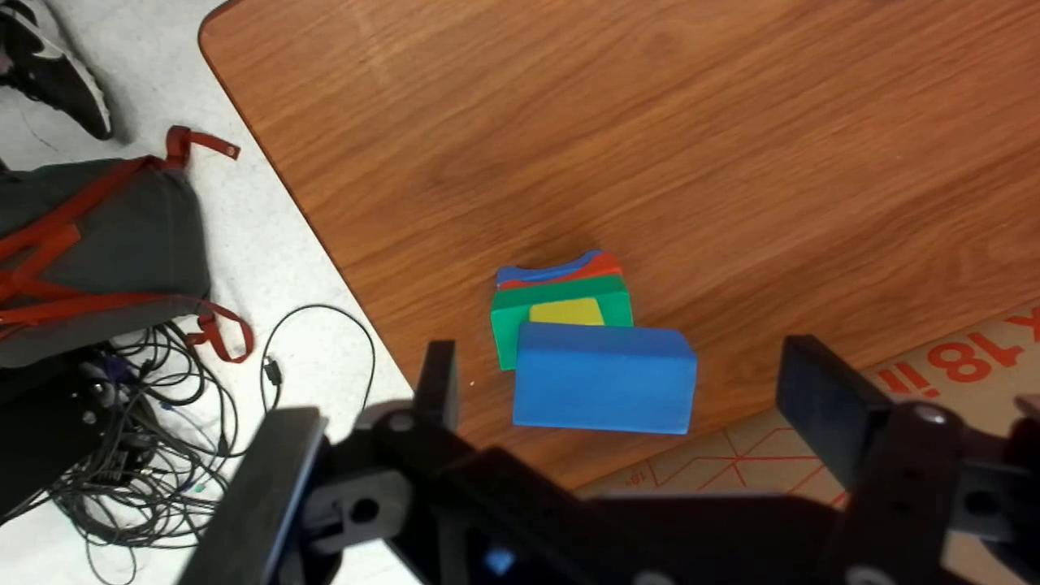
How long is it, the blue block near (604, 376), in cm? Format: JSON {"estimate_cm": 5.9}
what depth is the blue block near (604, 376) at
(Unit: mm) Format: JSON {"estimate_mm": 200}
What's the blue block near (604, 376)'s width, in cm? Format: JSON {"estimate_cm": 3.6}
